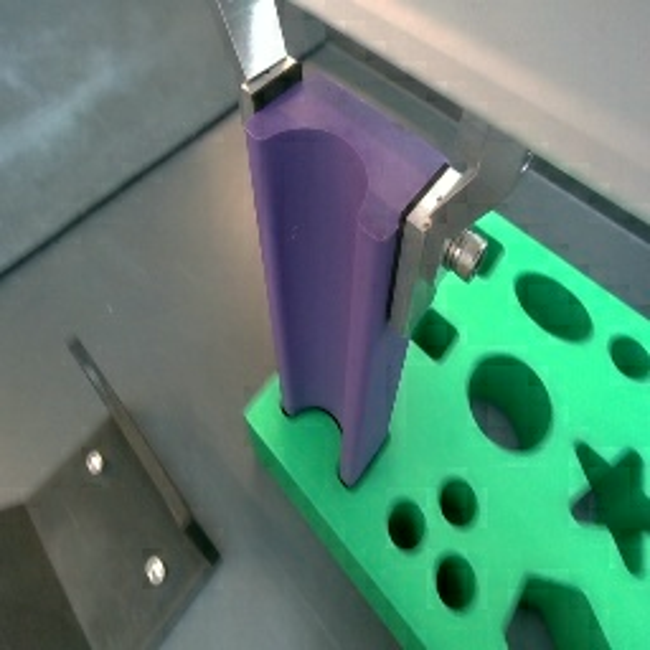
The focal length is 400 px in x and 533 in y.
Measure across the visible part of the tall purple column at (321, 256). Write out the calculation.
Real span ≈ 14.4 cm
Opposite edges: (289, 412), (356, 96)
Span in pixels = √((356 − 289)² + (412 − 96)²) = 323 px
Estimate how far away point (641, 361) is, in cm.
26.4
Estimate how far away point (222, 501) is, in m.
0.27
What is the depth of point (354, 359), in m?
0.14
